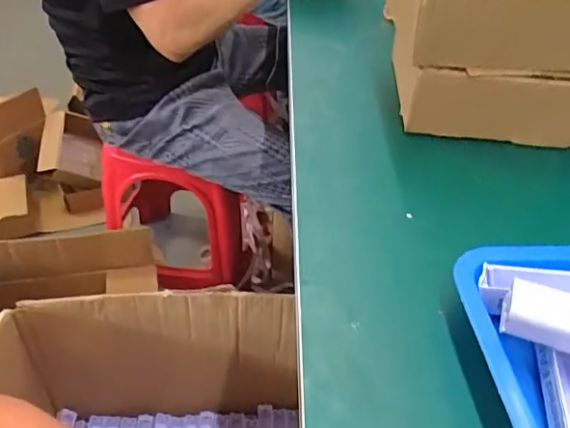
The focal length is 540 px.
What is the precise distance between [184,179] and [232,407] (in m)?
0.449

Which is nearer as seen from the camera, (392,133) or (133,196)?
(392,133)

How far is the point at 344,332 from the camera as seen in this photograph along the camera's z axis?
0.384 metres

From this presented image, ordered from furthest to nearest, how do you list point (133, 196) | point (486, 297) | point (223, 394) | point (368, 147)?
point (133, 196) > point (223, 394) > point (368, 147) > point (486, 297)

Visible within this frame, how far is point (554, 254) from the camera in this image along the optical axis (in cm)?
41.2

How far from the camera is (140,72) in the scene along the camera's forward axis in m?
0.977

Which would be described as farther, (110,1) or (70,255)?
(70,255)

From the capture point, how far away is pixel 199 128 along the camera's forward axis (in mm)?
972

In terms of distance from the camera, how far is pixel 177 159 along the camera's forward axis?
3.331 feet

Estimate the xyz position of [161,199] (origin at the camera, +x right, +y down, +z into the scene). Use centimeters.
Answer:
(-34.4, -4.0, 152.0)

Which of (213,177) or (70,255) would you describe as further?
(70,255)

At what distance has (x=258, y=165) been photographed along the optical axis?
961 millimetres

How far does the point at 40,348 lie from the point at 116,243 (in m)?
0.350

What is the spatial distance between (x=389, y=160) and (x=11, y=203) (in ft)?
4.571

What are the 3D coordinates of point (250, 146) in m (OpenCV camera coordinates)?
(-0.062, -0.119, 0.969)

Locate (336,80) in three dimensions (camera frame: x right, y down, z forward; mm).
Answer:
(66, -170, 703)

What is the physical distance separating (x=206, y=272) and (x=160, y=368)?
340 mm

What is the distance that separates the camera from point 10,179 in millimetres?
1636

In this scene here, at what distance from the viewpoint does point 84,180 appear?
1.566 meters

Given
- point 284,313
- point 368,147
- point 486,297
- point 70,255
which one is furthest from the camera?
point 70,255

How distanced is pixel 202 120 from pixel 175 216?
747mm

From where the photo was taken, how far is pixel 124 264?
3.896 feet

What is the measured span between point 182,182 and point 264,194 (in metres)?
0.192
